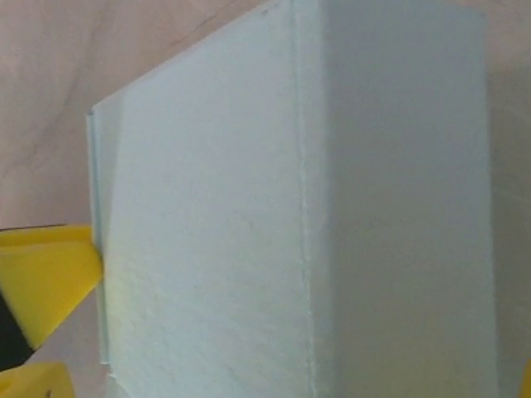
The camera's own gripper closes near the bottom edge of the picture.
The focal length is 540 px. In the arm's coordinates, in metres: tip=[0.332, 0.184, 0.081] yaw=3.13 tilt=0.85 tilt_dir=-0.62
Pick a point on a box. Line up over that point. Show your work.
Box: at (307, 266)
Where the gripper would land: (472, 312)
Gap right in the picture ≈ 0.013 m (measured in the arm's xy plane; from this camera angle, the point appears left of the landing spot)
Gap up in the picture ≈ 0.024 m
Picture right, in the arm's axes = (cos(yaw), sin(yaw)) = (cos(3.13), sin(3.13)) = (-1.000, 0.012)
Picture up, in the arm's axes = (-sin(yaw), cos(yaw)) = (-0.012, -1.000)
Move = gap right · picture right + gap up · picture up = 0.013 · (-1.000, 0.012) + 0.024 · (-0.012, -1.000) = (-0.013, -0.024) m
New position = tip + move = (0.332, 0.184) + (-0.013, -0.024) = (0.319, 0.160) m
Distance to move = √((-0.013)² + (-0.024)²) = 0.027 m
Lined up before moving (within 0.02 m)? 0.027 ≥ 0.02, so no
